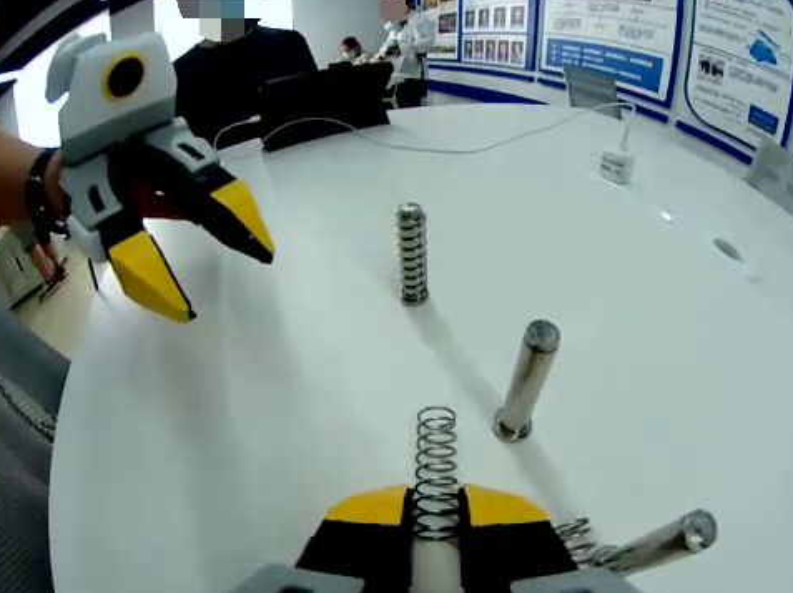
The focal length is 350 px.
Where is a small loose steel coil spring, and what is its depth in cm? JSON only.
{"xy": [436, 452], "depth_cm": 13.3}
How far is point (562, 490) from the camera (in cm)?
12.0
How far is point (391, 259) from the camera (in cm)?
23.1
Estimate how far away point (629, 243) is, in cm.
26.0
